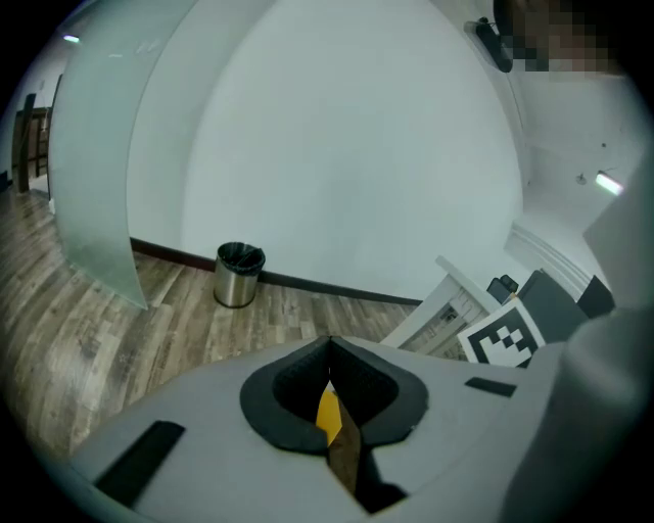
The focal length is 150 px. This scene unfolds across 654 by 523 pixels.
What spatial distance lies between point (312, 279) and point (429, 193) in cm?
112.9

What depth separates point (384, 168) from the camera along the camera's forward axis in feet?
2.710

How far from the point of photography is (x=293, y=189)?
2.538ft

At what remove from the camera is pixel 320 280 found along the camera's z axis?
3.900 feet

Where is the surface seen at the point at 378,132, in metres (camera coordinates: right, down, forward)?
(0.280, -0.717, 0.694)

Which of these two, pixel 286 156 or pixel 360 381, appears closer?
pixel 360 381

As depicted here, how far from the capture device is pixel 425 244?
1308mm

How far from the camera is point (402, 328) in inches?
16.22

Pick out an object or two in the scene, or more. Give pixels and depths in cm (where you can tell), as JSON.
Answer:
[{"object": "frosted glass partition", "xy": [98, 183]}, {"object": "steel trash can", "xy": [237, 274], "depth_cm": 65.8}, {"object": "orange bin", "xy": [328, 413]}]

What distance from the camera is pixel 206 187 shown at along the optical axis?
62.9 cm

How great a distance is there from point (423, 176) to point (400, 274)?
35.54 inches

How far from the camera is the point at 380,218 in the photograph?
3.342 ft

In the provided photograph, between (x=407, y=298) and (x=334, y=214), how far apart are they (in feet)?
4.797

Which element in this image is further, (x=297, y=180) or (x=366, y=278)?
(x=366, y=278)

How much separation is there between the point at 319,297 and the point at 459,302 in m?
1.000

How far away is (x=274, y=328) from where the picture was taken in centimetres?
79.6

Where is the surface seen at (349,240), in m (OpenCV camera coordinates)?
(0.148, -0.135, 1.056)
